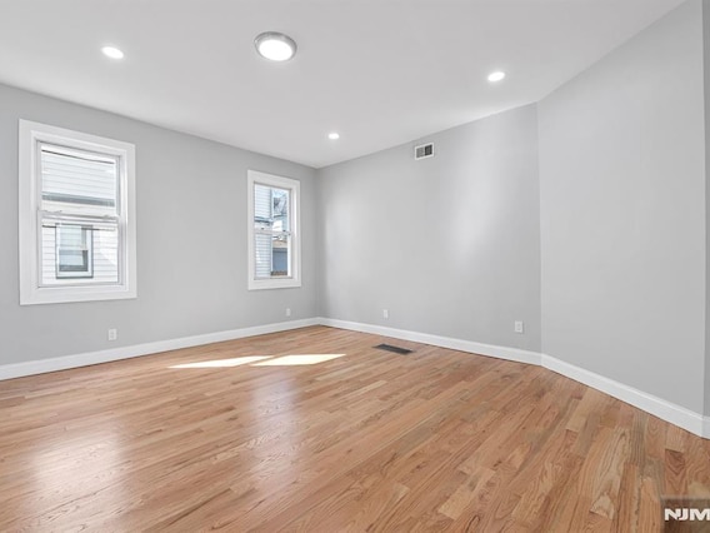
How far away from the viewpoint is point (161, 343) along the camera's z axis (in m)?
4.01

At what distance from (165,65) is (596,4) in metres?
3.21

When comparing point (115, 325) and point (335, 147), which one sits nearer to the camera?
point (115, 325)

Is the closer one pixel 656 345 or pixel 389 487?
pixel 389 487

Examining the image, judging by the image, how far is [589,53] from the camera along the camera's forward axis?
277 cm

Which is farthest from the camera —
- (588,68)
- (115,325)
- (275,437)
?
(115,325)

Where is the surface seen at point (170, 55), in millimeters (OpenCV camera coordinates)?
(-1485, -1690, 2588)

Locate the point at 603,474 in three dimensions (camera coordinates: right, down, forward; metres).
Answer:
(1.24, 1.05, 1.73)

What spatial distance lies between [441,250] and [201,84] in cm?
324

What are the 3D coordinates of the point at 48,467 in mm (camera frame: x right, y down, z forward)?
(-1638, 1069, 1687)

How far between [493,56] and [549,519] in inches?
122

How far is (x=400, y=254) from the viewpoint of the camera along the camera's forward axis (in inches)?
189

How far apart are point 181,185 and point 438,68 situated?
3.31m

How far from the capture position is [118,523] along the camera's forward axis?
4.32 feet

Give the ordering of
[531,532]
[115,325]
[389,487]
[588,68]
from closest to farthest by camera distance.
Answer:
[531,532] → [389,487] → [588,68] → [115,325]

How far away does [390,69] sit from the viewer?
9.51 feet

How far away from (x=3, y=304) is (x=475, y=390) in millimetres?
4365

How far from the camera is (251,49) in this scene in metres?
2.57

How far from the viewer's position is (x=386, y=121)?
13.1 ft

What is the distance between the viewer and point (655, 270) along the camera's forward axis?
246 centimetres

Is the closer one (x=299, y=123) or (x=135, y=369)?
(x=135, y=369)

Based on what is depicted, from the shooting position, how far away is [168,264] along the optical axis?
409 cm

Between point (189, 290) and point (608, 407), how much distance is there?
4.48m
